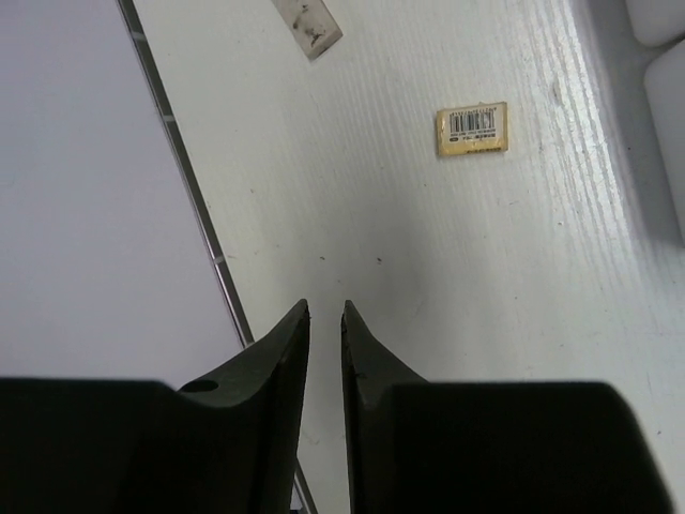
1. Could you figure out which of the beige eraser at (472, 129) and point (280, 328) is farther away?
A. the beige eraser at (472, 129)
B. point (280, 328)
A. the beige eraser at (472, 129)
